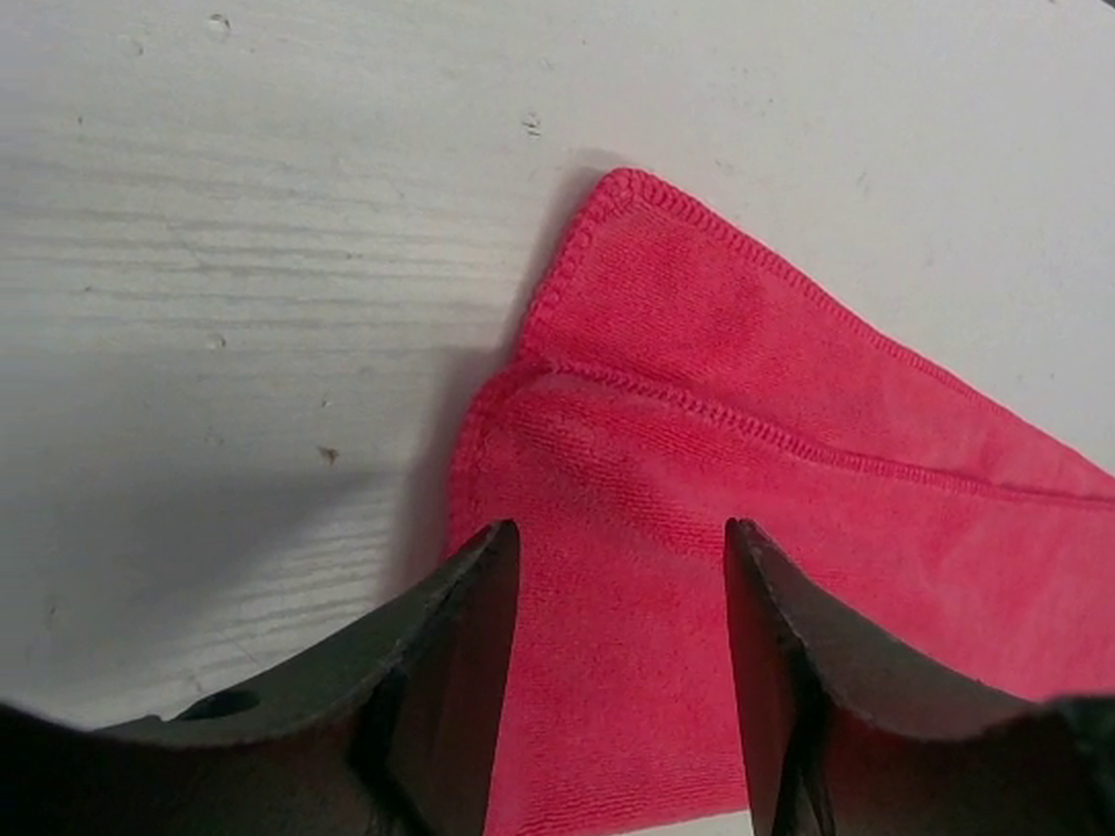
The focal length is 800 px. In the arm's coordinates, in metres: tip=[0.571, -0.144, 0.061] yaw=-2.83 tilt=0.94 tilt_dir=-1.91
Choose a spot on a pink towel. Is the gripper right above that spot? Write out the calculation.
Pink towel: at (820, 516)
Where the gripper would land: (507, 482)
Gap right in the image ≈ 0.113 m
Gap up in the image ≈ -0.030 m
Image right, in the arm's axes = (cos(yaw), sin(yaw)) = (cos(-2.83), sin(-2.83)) = (-0.952, -0.307)
Image up, in the arm's axes = (-sin(yaw), cos(yaw)) = (0.307, -0.952)
Move = gap right × image right + gap up × image up = 0.113 × (-0.952, -0.307) + (-0.030) × (0.307, -0.952) = (-0.117, -0.006) m
Target = tip + move = (0.571, -0.144) + (-0.117, -0.006) = (0.454, -0.150) m
Length of the move = √((-0.117)² + (-0.006)²) = 0.117 m
Lined up (within 0.02 m)? 0.117 ≥ 0.02, so no
